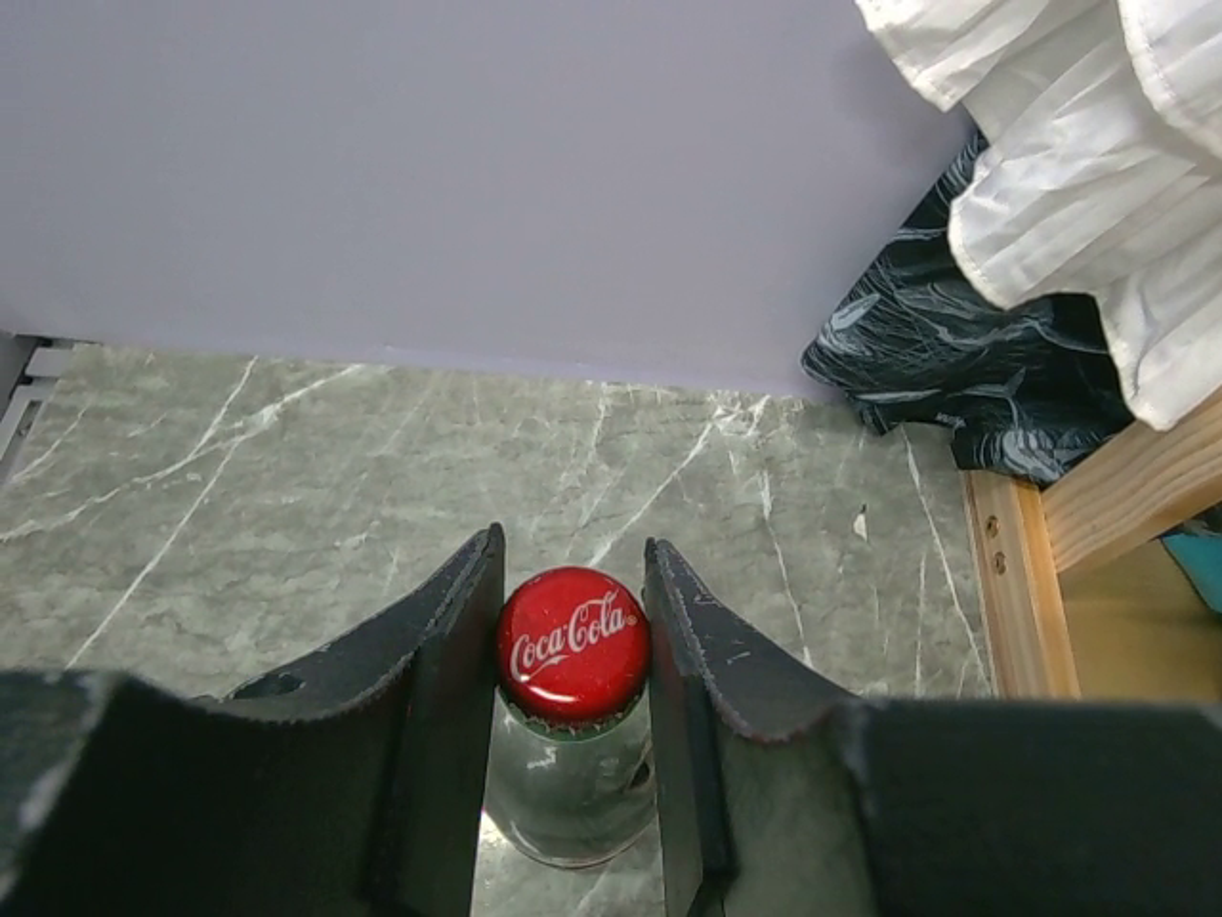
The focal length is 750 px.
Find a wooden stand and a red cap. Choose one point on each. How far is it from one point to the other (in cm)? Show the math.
Wooden stand: at (1093, 612), depth ≈ 42.9 cm
Red cap: at (575, 629), depth ≈ 12.0 cm
Difference across the image ≈ 29.3 cm
Depth difference = 42.9 - 12.0 = 30.9 cm
Straight-line distance = √(difference across the image² + depth difference²) = √(29.3² + 30.9²) = 42.6 cm
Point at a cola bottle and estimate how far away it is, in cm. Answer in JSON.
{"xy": [569, 801], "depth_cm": 14.5}
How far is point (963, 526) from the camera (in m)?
0.46
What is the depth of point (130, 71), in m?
0.33
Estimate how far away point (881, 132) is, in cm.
33.5
